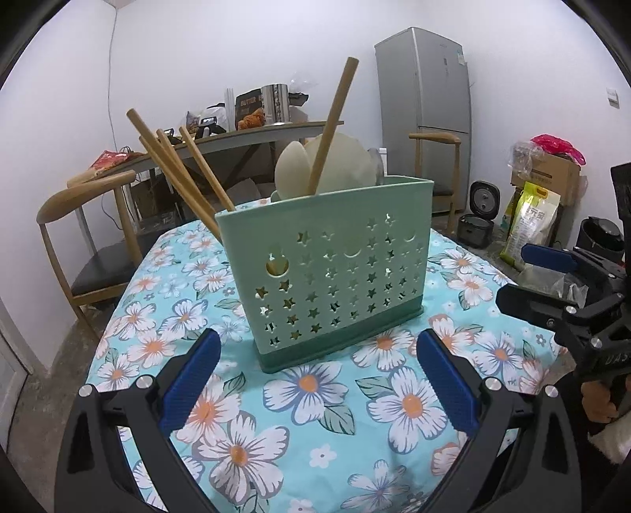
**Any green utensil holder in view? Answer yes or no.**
Yes

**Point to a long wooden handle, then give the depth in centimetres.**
[333, 122], 12.5 cm

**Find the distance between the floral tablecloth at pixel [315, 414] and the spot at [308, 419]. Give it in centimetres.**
Around 0.7 cm, point to point.

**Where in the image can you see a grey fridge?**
[426, 87]

